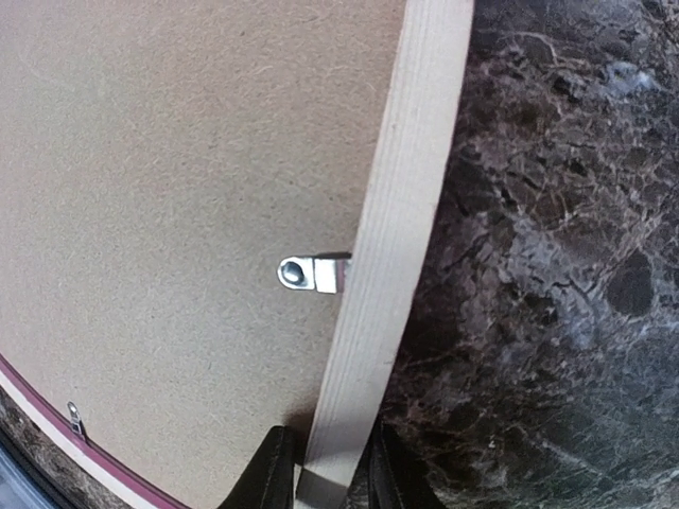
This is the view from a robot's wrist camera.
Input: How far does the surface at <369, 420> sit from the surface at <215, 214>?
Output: 6.6cm
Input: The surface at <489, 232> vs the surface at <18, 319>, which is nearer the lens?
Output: the surface at <489, 232>
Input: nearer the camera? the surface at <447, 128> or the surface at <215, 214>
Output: the surface at <447, 128>
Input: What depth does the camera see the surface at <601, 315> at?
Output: 7.6cm
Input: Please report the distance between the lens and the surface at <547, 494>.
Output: 8.4cm
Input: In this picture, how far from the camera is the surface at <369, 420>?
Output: 8.0cm
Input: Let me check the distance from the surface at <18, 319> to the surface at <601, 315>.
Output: 24.1cm
